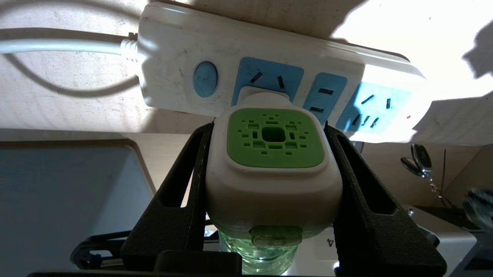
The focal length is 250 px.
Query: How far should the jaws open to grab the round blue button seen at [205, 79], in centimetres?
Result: approx. 1.3 centimetres
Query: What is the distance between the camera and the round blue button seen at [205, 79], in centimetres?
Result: approx. 13.7 centimetres
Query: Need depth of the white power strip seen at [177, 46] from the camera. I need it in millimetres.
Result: approx. 125 millimetres
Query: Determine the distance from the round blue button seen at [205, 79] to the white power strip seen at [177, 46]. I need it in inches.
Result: approx. 0.9 inches
